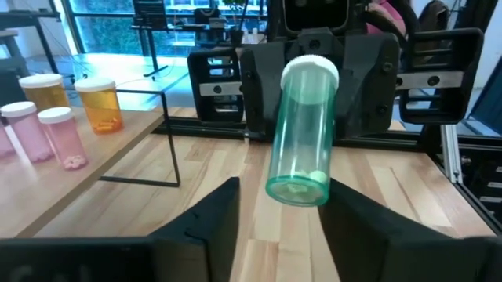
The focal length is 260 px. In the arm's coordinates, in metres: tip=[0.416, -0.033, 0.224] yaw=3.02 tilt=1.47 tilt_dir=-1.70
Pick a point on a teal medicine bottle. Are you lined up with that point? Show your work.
Teal medicine bottle: pixel (296, 187)
Going straight down, the gripper lands at: (277, 187)
Error right in the picture ≈ 0.005 m
Error up in the picture ≈ -0.021 m
Picture right, in the arm's axes = (cos(yaw), sin(yaw)) = (cos(3.02), sin(3.02)) = (-0.993, 0.121)
Picture up, in the arm's axes = (-sin(yaw), cos(yaw)) = (-0.121, -0.993)
Move = error right × picture right + error up × picture up = 0.005 × (-0.993, 0.121) + (-0.021) × (-0.121, -0.993) = (-0.002, 0.021) m
New position = tip + move = (0.416, -0.033) + (-0.002, 0.021) = (0.414, -0.012) m
Length of the move = √((-0.002)² + 0.021²) = 0.021 m
Lined up (within 0.02 m)? 0.021 ≥ 0.02, so no
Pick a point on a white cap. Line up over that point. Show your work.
White cap: pixel (56, 114)
Going straight down, the gripper lands at: (277, 187)
Error right in the picture ≈ -0.197 m
Error up in the picture ≈ 0.138 m
Picture right, in the arm's axes = (cos(yaw), sin(yaw)) = (cos(3.02), sin(3.02)) = (-0.993, 0.121)
Picture up, in the arm's axes = (-sin(yaw), cos(yaw)) = (-0.121, -0.993)
Move = error right × picture right + error up × picture up = -0.197 × (-0.993, 0.121) + 0.138 × (-0.121, -0.993) = (0.179, -0.161) m
New position = tip + move = (0.416, -0.033) + (0.179, -0.161) = (0.595, -0.194) m
Length of the move = √(0.179² + (-0.161)²) = 0.241 m
Lined up to begin with (within 0.02 m)? 0.241 ≥ 0.02, so no
